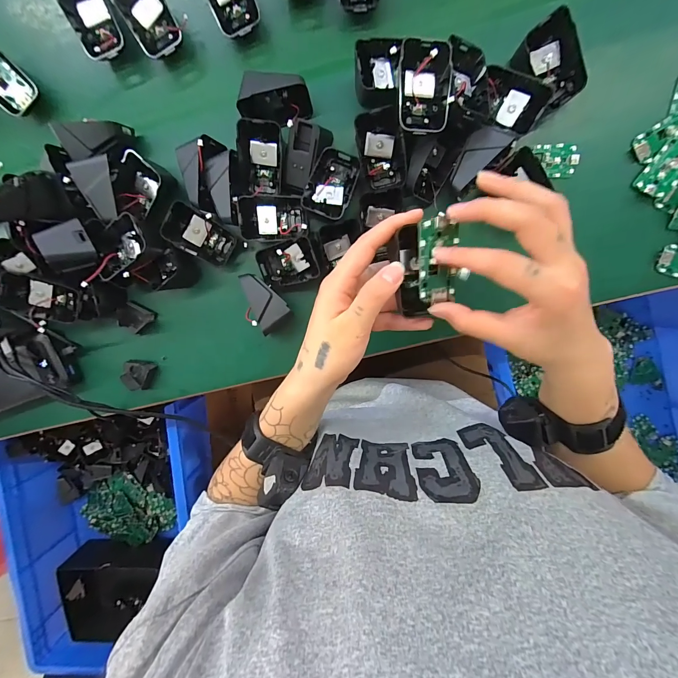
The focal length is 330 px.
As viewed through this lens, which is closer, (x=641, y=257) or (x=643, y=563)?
(x=643, y=563)

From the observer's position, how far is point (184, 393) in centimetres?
40.3

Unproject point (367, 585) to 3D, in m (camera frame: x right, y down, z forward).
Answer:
(0.015, 0.130, 0.174)

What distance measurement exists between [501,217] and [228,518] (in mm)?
336

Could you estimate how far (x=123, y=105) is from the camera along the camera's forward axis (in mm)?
372

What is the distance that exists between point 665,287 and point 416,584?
41.1 cm

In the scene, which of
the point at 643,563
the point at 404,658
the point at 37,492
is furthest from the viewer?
the point at 37,492

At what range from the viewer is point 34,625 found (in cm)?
71.6

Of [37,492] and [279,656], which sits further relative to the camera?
[37,492]

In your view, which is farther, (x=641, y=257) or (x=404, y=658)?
(x=641, y=257)

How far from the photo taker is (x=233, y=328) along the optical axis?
39.2cm

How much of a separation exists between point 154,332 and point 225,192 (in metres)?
0.192

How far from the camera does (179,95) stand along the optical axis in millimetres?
370

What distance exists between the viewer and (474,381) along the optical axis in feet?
1.617

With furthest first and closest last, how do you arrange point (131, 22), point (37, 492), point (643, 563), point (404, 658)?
1. point (37, 492)
2. point (131, 22)
3. point (643, 563)
4. point (404, 658)

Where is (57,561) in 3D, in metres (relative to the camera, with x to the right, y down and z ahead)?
(-0.652, 0.515, 0.760)

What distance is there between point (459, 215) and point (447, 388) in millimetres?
299

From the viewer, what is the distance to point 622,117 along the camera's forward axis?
0.329 metres

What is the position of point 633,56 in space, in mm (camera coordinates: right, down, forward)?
(289, -277, 322)

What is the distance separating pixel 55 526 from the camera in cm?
76.1

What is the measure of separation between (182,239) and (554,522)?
399mm

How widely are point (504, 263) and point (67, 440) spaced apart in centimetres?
84.3

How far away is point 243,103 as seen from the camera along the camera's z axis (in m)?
0.315
